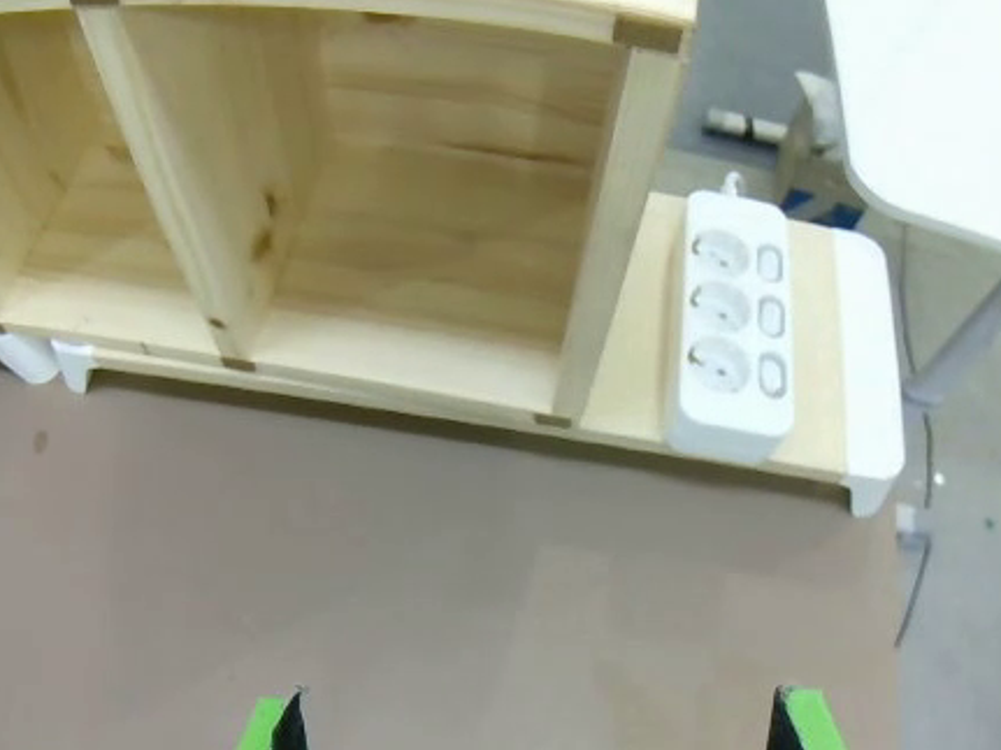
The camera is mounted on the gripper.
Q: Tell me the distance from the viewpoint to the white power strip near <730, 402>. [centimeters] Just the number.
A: 45.9
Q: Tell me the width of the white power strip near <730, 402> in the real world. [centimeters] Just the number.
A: 7.4
